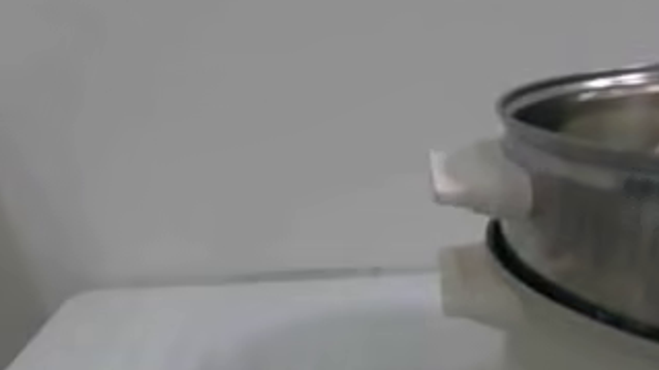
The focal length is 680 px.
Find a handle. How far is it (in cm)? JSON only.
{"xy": [482, 180], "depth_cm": 32.2}
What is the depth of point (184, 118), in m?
0.680
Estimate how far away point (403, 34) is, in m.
0.628
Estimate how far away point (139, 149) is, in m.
0.695
